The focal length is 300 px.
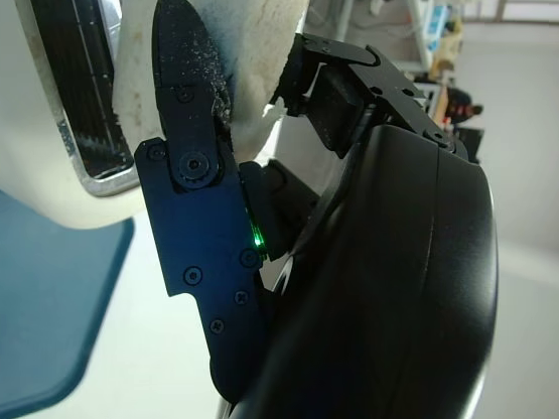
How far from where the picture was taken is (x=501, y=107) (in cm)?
342.1

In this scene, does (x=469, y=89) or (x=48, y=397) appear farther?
(x=469, y=89)

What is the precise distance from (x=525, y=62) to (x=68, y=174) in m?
4.710

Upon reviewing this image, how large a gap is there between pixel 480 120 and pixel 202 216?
429.7cm

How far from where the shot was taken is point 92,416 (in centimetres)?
41.6

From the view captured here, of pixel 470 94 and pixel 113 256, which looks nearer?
pixel 113 256

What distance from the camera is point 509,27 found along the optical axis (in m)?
3.543

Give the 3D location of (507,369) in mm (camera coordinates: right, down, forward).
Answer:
(1997, 1400, 2679)

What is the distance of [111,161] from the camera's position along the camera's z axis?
0.175m

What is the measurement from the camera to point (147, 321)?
17.69 inches

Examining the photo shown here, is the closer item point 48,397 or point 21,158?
point 21,158

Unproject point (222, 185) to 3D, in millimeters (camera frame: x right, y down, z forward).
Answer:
(-14, -6, 73)

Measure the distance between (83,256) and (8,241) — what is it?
0.075 m

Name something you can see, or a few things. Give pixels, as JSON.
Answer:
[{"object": "bread", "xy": [240, 17]}]

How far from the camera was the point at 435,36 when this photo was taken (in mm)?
1415

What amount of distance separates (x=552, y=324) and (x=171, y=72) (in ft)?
11.926

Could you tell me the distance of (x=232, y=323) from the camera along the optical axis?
0.233 ft

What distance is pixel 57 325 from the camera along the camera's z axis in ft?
1.122
